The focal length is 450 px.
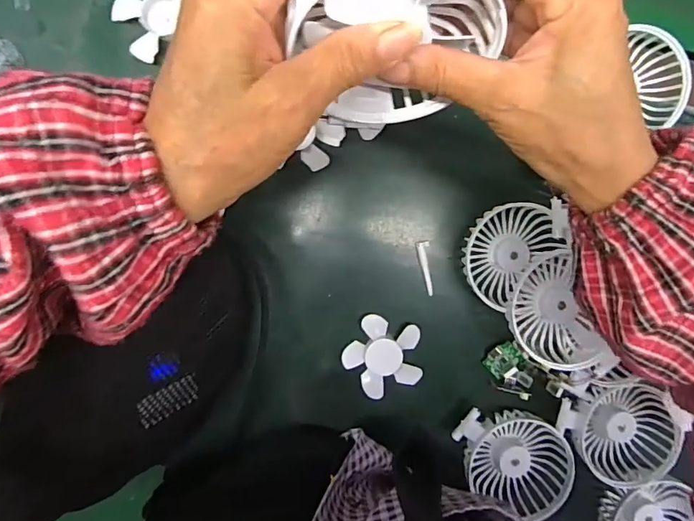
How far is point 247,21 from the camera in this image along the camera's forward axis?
0.494ft

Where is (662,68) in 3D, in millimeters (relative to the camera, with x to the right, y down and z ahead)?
(257, -156, 339)

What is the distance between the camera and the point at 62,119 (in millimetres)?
146

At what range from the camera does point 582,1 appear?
0.151m

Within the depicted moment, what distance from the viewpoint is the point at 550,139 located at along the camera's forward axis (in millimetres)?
172

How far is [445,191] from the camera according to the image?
1.241ft

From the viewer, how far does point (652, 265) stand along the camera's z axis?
0.590 ft

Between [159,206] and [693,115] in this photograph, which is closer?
[159,206]

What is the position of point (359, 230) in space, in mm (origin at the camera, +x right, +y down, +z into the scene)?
(12, -27, 387)

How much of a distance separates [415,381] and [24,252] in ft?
0.999

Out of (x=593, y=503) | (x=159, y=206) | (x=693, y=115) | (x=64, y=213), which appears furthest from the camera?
(x=593, y=503)

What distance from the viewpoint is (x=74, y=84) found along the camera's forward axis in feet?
0.513

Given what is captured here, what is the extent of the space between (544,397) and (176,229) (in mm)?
339

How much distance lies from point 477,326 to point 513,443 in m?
0.106

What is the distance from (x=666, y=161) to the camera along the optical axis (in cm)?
17.3

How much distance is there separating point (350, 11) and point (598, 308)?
0.572 feet

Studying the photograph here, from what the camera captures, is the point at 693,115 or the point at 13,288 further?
the point at 693,115

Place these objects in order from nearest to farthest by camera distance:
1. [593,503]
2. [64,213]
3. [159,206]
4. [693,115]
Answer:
[64,213], [159,206], [693,115], [593,503]

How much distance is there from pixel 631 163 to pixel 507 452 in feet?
0.978

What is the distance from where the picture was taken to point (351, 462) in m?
0.318

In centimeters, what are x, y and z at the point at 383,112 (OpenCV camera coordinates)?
(1.9, -7.6, 22.7)

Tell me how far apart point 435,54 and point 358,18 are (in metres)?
0.035
